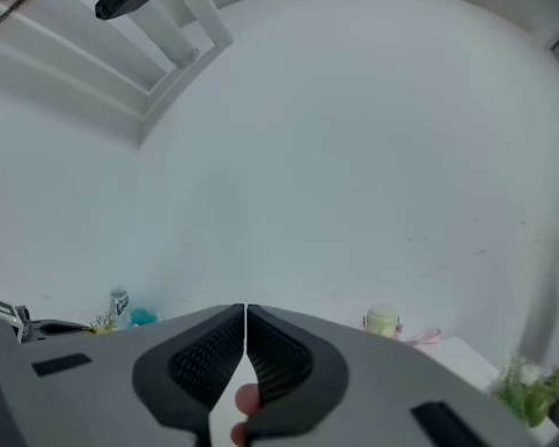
Input: How far from the point at column 281, row 225 is the point at column 201, row 109 (cm)?
Output: 56.0 centimetres
Input: From this vantage point, how far off is the point at column 309, row 300 (cm)?
Output: 47.6 centimetres
Input: Straight-line distance, the point at column 225, row 101 to the point at column 97, row 196 (cm)?
Output: 62.1 centimetres
Input: Estimate how far the point at column 92, row 192 lies from the point at column 249, row 200 in the physical scene. Measure in cm.
Output: 60.9 centimetres
Input: Depth check: is the point at column 281, row 225 in front of the point at column 201, row 109 from the camera's point of view?
Output: yes
Input: Guess how far the point at column 92, row 192 is from the lens. Measure in cm.
Output: 42.2 centimetres
Input: How far off is the point at column 225, row 101 from whoever took this picture (cm)?
Output: 55.7 centimetres
Input: How far is the point at column 97, row 196 from me, looking through this camera (cm)?
Output: 44.6 centimetres
